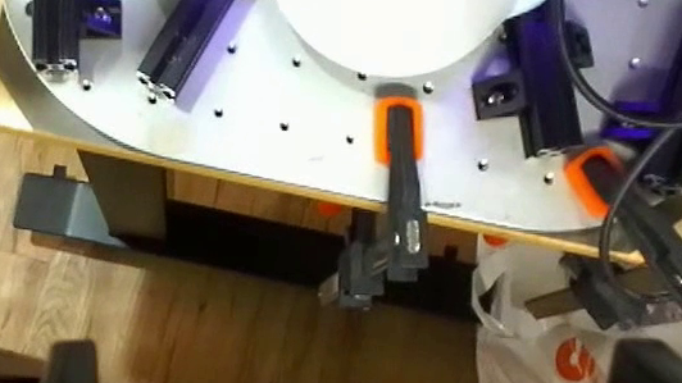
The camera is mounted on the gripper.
Which one is deeper in the image, the surface at (245, 206) or the surface at (509, 311)?
(a) the surface at (245, 206) (b) the surface at (509, 311)
a
how far away is the surface at (148, 242) from the camera in this shot
(a) 48.3 inches (b) 29.1 inches
a
At what distance from the camera does the surface at (51, 124) appear?
(a) 71.4 inches (b) 21.4 inches (c) 39.1 inches
b
Find the distance between the surface at (195, 334) and the camera.
(a) 24.6 inches (b) 50.6 inches
b
In this picture, how far from the camera is the surface at (551, 112)?
(a) 22.3 inches (b) 14.7 inches
a
